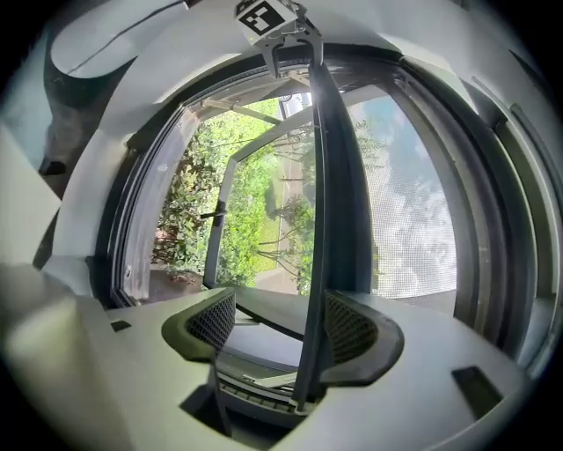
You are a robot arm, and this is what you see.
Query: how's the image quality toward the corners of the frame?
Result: The corners fade to black and the edges are blurry and warped, like a fisheye lens.
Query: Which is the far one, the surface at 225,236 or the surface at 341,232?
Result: The surface at 225,236
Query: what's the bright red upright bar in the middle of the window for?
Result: The upright bar in the middle of the window is dark grey or black, not red.
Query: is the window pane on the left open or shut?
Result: Open, swung outward
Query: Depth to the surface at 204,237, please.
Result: Around 634 millimetres
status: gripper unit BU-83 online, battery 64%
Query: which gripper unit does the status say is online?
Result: BU-83
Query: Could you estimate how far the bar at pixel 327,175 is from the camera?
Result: Around 106 millimetres
